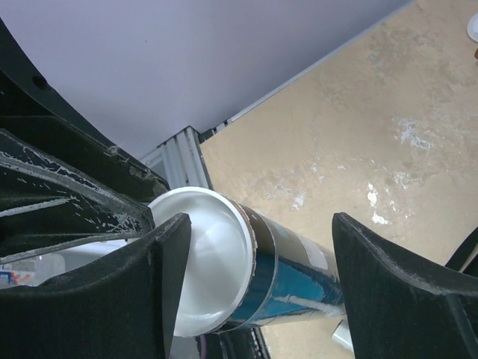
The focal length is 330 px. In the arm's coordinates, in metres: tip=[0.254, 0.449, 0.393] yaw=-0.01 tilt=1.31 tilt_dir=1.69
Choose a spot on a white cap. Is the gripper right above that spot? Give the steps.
White cap: pixel (220, 259)
Spot straight below the gripper: (301, 240)
Error right in the image ~ -0.020 m
Error up in the image ~ -0.018 m
Image right, in the arm's axes = (cos(yaw), sin(yaw)) = (cos(-0.01), sin(-0.01)) = (1.000, -0.010)
Image up, in the arm's axes = (-sin(yaw), cos(yaw)) = (0.010, 1.000)
Move = error right * image right + error up * image up = -0.020 * (1.000, -0.010) + (-0.018) * (0.010, 1.000) = (-0.020, -0.018) m
Target = tip + move = (0.254, 0.449) + (-0.020, -0.018) = (0.234, 0.431) m
Distance to move = sqrt((-0.020)**2 + (-0.018)**2) = 0.027 m
Lined up (within 0.02 m)? 0.027 >= 0.02, so no
